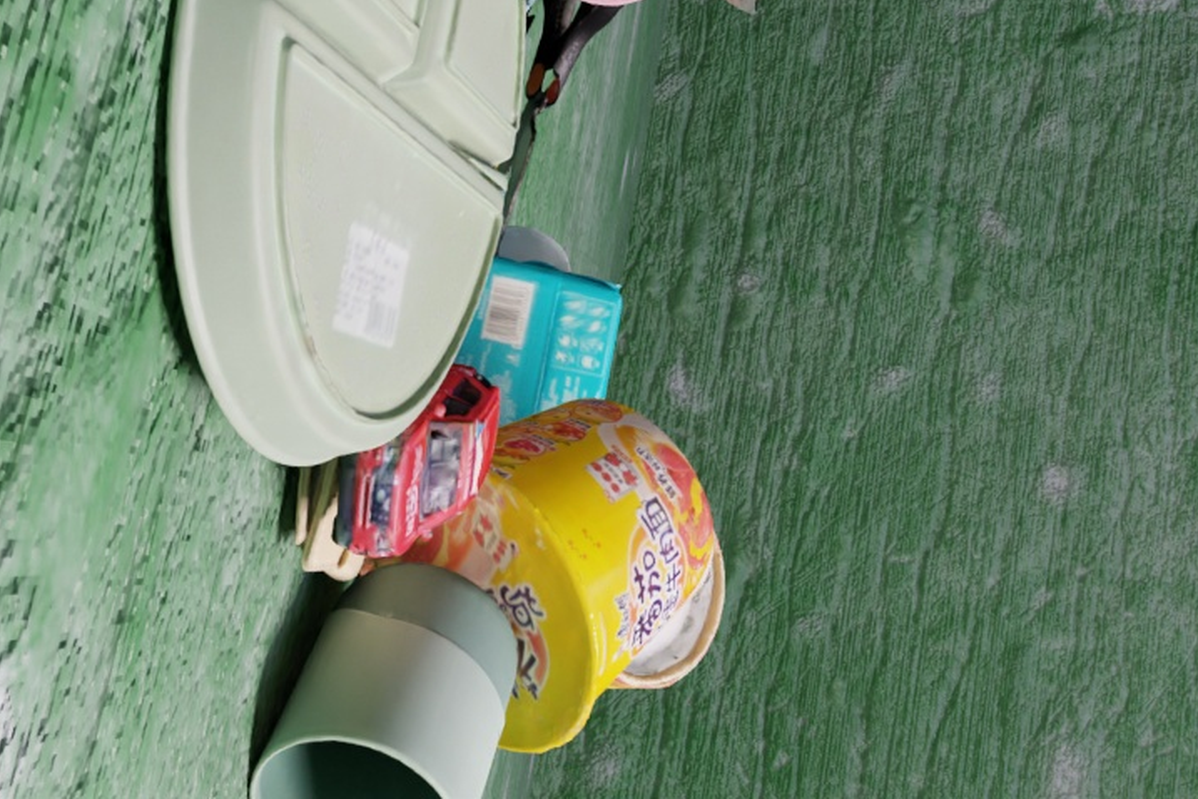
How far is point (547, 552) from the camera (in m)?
0.633
